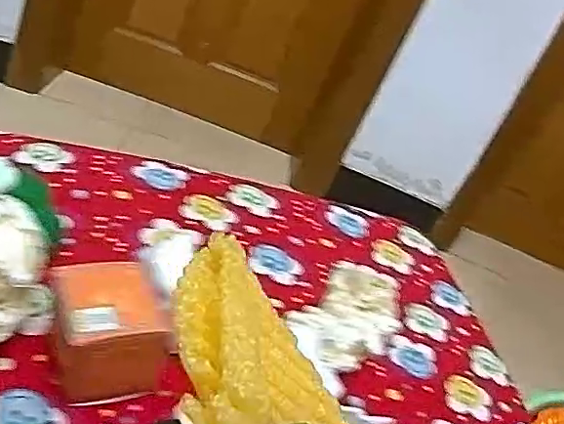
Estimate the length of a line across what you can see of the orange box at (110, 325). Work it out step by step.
Physical size ≈ 6.3 cm
Endpoints: (102, 262), (120, 397)
Apparent size = √((120 − 102)² + (397 − 262)²) = 136 px
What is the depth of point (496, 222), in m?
1.972
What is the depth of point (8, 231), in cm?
25.4
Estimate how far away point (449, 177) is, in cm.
164.8
